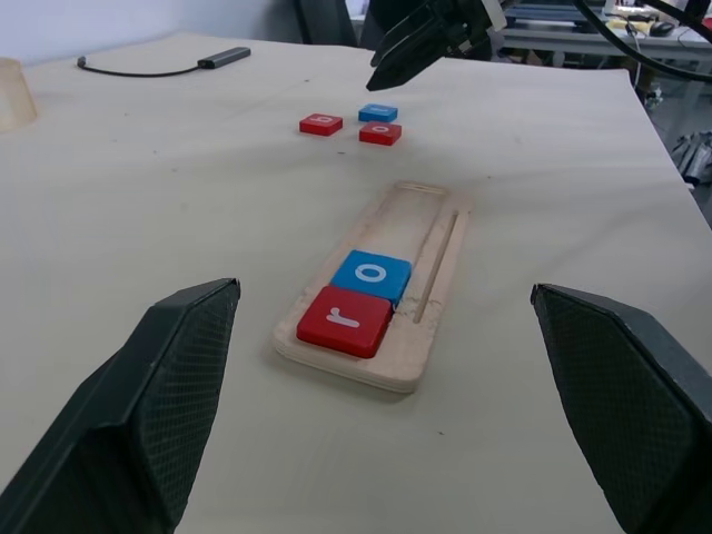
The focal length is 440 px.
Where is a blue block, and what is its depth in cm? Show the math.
Pixel: (376, 275)
Edges: (342, 264), (406, 285)
Span in pixels = sqrt((406 - 342)^2 + (285 - 264)^2) = 67 px
True span: about 3.4 cm
Distance from the camera = focal length * true span / span in pixels = 440 * 3.4 / 67 = 22.3 cm
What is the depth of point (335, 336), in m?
0.18
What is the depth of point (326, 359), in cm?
17.9
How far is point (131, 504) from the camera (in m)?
0.06
